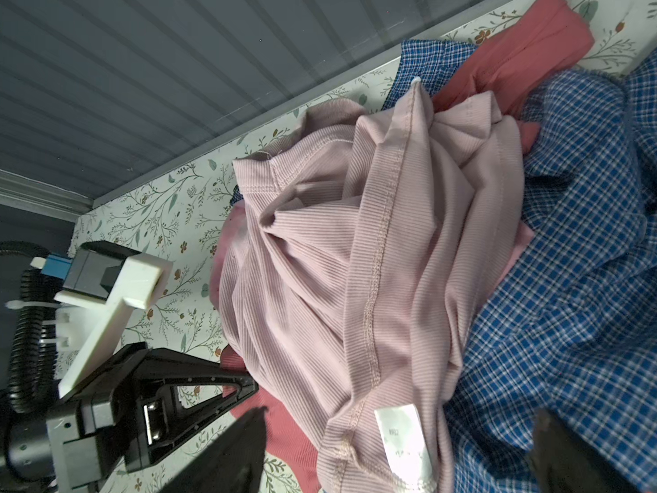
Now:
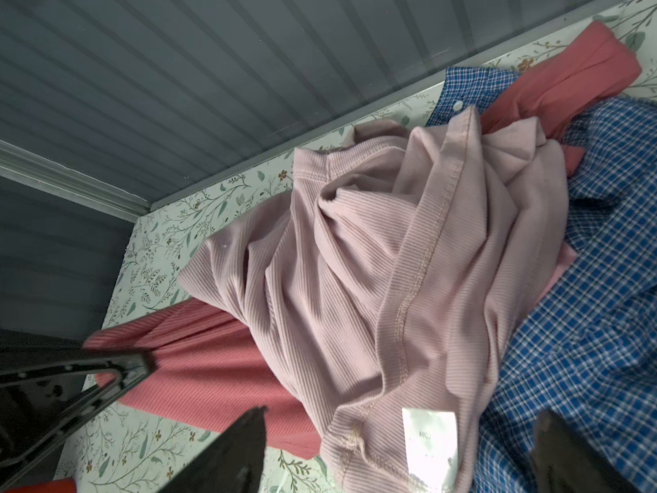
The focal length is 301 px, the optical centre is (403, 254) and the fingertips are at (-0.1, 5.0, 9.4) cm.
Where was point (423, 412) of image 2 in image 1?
[390, 410]
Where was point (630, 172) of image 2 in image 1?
[582, 148]
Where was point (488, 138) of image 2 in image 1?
[443, 116]
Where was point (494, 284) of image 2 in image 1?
[452, 272]
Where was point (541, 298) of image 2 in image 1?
[500, 281]
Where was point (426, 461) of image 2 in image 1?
[401, 458]
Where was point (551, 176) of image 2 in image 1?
[507, 154]
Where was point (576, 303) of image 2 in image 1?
[533, 284]
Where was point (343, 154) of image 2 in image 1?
[286, 155]
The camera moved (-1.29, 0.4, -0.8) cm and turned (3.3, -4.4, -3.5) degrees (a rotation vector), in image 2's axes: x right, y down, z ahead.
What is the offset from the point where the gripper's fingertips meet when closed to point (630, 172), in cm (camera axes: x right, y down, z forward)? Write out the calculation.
Match in image 1: (582, 148)
Lens distortion: small
Corrected for the turn = (582, 148) rotated by (-3.3, 4.4, 3.5) degrees = (617, 174)
Disparity in x = 617 - 630 = -13 px
Pixels from centre = 617 - 403 = 214 px
Depth = (focal length * move right - pixels from centre * move ahead) / disparity = (301 * (-1.29) - 214 * (-0.8)) / (-13) = (-388.29 - (-171.2)) / (-13) = -217.09 / (-13) = 16.7 cm
Right of the camera ~ 12.7 cm
Down from the camera ~ -4.3 cm
Offset = (right, down, depth) - fingertips = (12.7, -4.3, 16.7) - (-0.1, 5.0, 9.4) = (12.8, -9.3, 7.3) cm
If I closed now, would that point be between the fingertips? no
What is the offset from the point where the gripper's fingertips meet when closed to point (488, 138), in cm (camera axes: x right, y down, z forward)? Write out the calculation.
Match in image 1: (443, 116)
Lens distortion: small
Corrected for the turn = (443, 116) rotated by (-3.3, 4.4, 3.5) degrees = (473, 138)
Disparity in x = 473 - 488 = -15 px
Pixels from centre = 473 - 403 = 70 px
Depth = (focal length * move right - pixels from centre * move ahead) / disparity = (301 * (-1.29) - 70 * (-0.8)) / (-15) = (-388.29 - (-56)) / (-15) = -332.29 / (-15) = 22.2 cm
Right of the camera ~ 6.3 cm
Down from the camera ~ -8.0 cm
Offset = (right, down, depth) - fingertips = (6.3, -8.0, 22.2) - (-0.1, 5.0, 9.4) = (6.4, -13.0, 12.8) cm
If I closed now, would that point be between the fingertips? no
